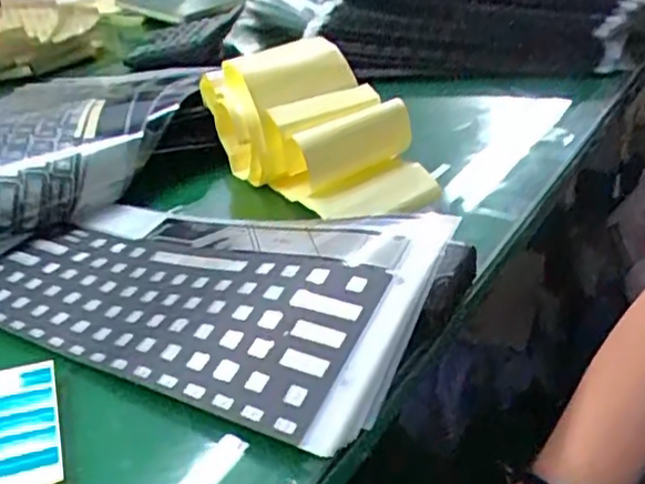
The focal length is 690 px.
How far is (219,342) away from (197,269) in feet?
0.242

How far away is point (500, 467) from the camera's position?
94.3cm

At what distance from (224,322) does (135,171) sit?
21.0 centimetres

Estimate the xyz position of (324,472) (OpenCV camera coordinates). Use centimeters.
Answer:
(0.1, 10.2, 30.7)

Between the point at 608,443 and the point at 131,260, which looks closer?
the point at 608,443

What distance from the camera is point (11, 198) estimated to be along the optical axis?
1.581 feet

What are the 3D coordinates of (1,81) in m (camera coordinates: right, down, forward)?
(-0.332, -0.166, 0.713)

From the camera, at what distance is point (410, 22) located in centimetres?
50.6

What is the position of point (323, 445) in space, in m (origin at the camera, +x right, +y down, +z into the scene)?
(0.000, 0.092, 0.311)

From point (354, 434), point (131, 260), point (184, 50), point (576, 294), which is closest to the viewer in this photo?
point (354, 434)

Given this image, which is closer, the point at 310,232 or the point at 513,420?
the point at 310,232

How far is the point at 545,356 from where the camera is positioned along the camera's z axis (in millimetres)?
880

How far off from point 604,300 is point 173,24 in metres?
0.614

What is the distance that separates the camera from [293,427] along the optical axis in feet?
1.044

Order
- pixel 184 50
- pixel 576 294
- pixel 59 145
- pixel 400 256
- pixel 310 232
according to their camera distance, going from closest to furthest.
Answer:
pixel 400 256
pixel 310 232
pixel 59 145
pixel 184 50
pixel 576 294

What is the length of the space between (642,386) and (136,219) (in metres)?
0.351

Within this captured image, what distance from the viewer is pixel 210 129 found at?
1.805ft

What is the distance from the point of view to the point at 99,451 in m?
0.330

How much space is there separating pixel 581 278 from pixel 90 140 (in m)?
0.597

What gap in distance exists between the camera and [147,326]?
0.393 meters

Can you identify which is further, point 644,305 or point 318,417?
point 644,305

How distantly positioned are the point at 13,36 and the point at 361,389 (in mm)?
514

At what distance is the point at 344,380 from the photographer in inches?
12.96
